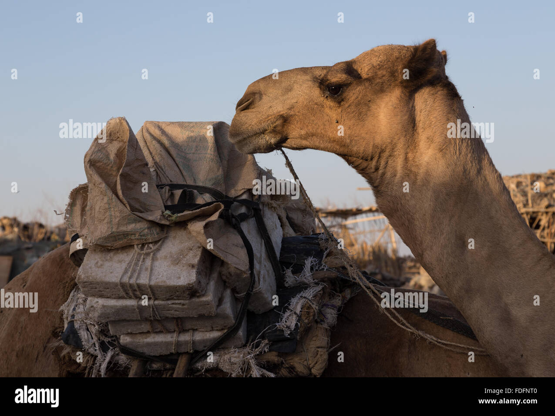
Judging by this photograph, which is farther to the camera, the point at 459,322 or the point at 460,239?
the point at 459,322

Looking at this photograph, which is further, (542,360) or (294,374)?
(294,374)

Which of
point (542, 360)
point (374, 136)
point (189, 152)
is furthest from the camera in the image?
point (189, 152)

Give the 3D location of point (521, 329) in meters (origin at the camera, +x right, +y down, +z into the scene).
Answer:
(1.16, 0.58, 2.25)

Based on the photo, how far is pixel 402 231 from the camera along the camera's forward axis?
102 inches

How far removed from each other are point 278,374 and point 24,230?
15.4 meters

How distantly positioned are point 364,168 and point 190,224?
1052mm

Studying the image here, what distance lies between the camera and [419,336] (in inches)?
116

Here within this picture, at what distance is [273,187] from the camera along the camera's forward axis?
3508 millimetres

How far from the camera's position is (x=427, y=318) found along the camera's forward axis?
2921 mm

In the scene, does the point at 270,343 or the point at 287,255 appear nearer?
the point at 270,343

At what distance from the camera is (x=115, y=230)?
2.68 meters

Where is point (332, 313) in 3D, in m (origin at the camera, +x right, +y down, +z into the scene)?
(0.37, 0.70, 3.14)

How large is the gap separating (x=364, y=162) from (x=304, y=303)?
0.98 meters

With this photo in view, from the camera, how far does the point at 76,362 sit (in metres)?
3.02

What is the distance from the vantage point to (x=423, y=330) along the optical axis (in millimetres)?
3023

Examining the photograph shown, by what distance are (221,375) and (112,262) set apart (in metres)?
0.95

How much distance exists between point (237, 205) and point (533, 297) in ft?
5.86

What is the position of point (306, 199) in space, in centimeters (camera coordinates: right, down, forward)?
(18, -5, 302)

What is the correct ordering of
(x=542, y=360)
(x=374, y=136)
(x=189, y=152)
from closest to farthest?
(x=542, y=360)
(x=374, y=136)
(x=189, y=152)

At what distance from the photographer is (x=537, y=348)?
2.21 m

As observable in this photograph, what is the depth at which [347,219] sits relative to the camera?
17.1 metres

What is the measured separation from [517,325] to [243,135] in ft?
5.78
